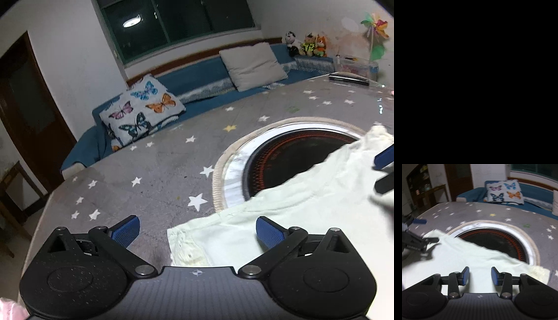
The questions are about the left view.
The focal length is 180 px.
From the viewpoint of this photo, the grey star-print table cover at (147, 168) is 34 cm away.
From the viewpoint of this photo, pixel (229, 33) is 195 cm away.
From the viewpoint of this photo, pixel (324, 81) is 44 cm away.
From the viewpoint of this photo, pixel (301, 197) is 18 cm away.
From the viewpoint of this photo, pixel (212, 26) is 196 cm away.
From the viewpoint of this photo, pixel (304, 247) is 8 cm away.
